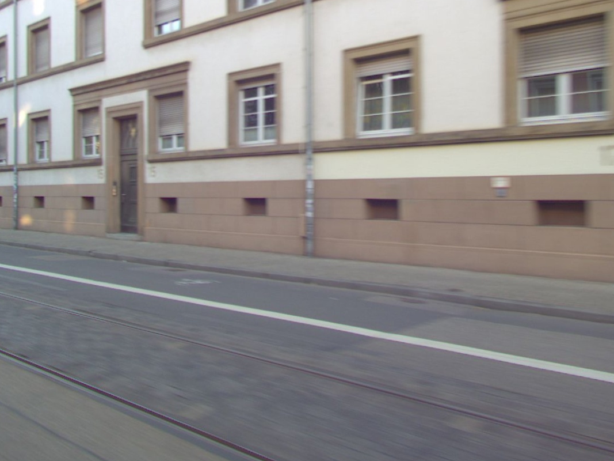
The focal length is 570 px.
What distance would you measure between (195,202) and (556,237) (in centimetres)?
885

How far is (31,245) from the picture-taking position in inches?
666

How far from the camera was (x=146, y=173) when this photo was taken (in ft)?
53.0

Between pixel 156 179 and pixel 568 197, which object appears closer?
pixel 568 197

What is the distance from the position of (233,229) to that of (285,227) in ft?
5.50

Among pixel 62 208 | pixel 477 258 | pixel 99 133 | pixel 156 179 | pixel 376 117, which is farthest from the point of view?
pixel 62 208

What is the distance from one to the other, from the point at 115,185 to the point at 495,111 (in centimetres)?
1183

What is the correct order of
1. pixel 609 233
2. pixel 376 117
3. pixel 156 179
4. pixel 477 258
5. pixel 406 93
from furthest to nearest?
pixel 156 179, pixel 376 117, pixel 406 93, pixel 477 258, pixel 609 233

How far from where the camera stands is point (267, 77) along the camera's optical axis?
13.3 metres

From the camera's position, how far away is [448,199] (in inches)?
415

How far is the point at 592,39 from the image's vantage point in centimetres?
906

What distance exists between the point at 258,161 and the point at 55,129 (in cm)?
977

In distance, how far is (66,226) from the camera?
748 inches

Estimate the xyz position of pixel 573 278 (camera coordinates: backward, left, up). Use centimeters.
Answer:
(-929, -417, -71)

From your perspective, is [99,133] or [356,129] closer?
[356,129]

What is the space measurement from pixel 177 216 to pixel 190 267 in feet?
12.1

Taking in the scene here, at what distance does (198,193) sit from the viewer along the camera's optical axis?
14786 millimetres

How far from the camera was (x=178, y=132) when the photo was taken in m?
15.5

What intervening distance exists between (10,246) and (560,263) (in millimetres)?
15396

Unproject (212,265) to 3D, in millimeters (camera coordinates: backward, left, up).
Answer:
(-11851, 1963, -697)

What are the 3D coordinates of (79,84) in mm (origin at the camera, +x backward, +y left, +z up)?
(-18235, 7469, 4640)

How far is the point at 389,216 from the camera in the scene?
1162 centimetres
